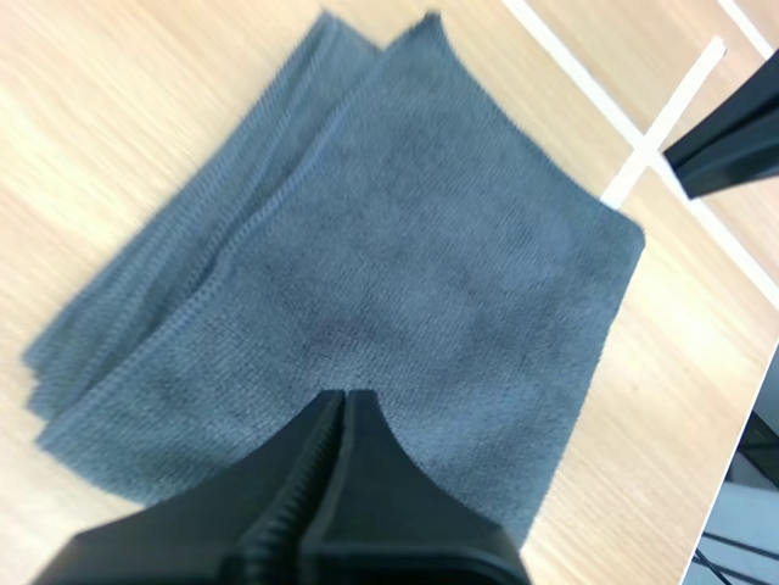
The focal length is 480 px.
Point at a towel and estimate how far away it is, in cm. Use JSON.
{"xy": [380, 238], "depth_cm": 19.3}
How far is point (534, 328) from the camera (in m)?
0.207
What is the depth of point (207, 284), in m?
0.172
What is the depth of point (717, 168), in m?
0.155
